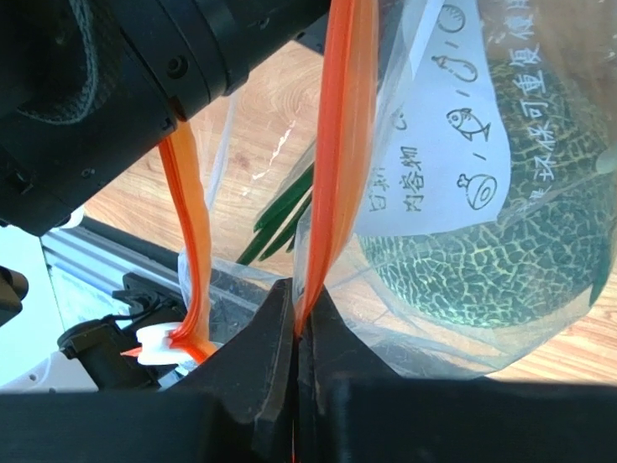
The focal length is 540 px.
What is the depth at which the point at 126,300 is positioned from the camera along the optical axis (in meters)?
0.615

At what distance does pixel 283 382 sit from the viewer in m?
0.082

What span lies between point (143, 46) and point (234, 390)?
0.089 metres

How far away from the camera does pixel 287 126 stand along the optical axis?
39.6cm

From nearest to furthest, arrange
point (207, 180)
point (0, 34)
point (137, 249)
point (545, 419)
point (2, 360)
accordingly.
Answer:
point (545, 419)
point (0, 34)
point (207, 180)
point (137, 249)
point (2, 360)

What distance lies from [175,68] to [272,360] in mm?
82

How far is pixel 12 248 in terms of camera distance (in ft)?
2.428

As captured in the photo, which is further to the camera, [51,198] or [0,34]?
[51,198]

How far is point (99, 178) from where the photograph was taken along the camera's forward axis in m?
0.137

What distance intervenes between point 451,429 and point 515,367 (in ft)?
1.160

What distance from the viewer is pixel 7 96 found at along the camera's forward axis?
0.099 metres

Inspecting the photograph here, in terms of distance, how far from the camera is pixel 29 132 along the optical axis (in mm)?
119

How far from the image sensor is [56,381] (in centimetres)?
43.8

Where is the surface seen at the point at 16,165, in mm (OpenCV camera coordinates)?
(-67, -15, 121)

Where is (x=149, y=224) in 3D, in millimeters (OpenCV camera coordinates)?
(-166, -7, 563)

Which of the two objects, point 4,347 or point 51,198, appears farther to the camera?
point 4,347

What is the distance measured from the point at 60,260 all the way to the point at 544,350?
0.633 meters
